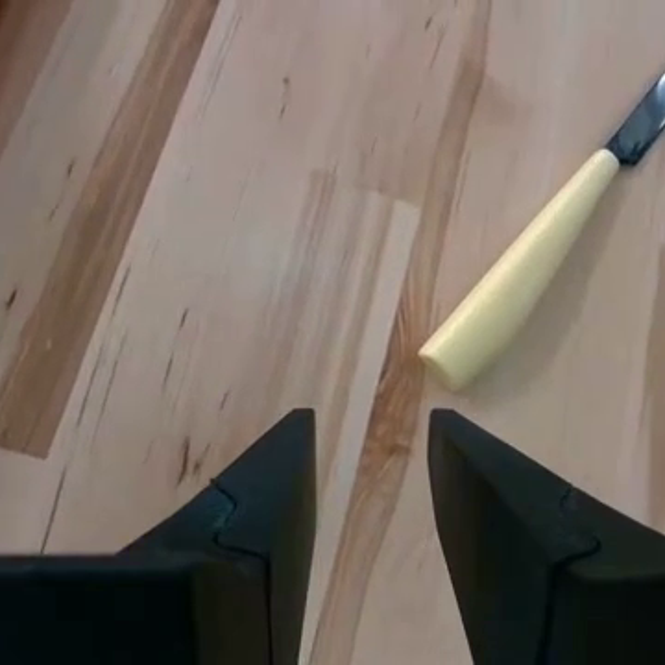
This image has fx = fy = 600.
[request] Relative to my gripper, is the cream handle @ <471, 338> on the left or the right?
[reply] right
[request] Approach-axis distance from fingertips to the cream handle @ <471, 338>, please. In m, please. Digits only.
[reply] 0.079
